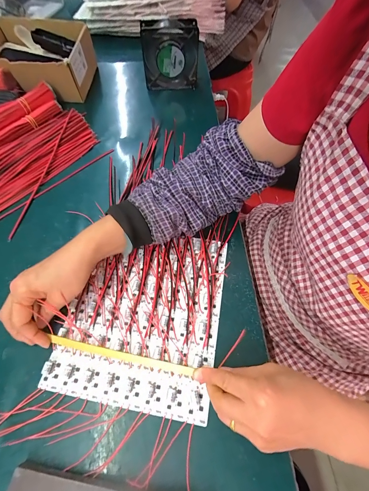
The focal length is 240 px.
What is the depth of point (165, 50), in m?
0.51
